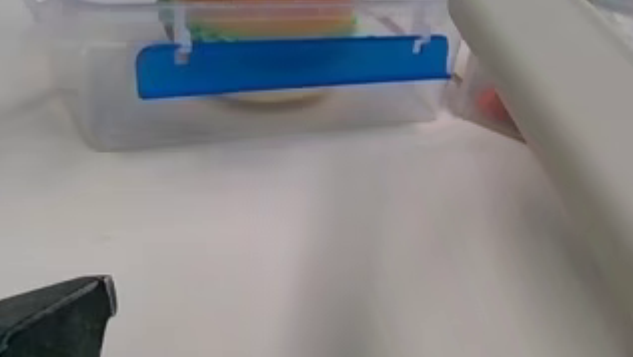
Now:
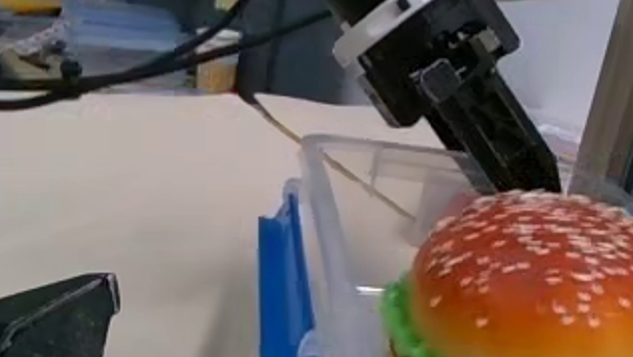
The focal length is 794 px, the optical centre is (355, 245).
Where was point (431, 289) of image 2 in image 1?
moved
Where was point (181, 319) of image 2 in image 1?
[160, 207]
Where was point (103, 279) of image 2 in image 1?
on the gripper
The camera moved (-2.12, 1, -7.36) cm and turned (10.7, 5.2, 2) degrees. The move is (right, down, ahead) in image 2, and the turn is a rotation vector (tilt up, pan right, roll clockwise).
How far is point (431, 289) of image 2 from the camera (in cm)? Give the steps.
In image 1: it moved, so can't triangulate
Depth ≈ 23.4 cm
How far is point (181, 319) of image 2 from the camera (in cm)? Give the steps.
In image 1: (160, 207)
Lens distortion: small
With the camera's turn undone = (160, 207) rotated by (-10.7, -5.2, -2) degrees = (81, 366)
Disparity in x = 81 − 181 = -100 px
Pixels from centre = 81 − 355 = -274 px
Depth = (focal length × move right − pixels from centre × move ahead) ÷ disparity = (794 × (-2.12) − (-274) × (-7.36)) ÷ (-100) = (-1683.28 − 2016.64) ÷ (-100) = -3699.92 ÷ (-100) = 37.0 cm
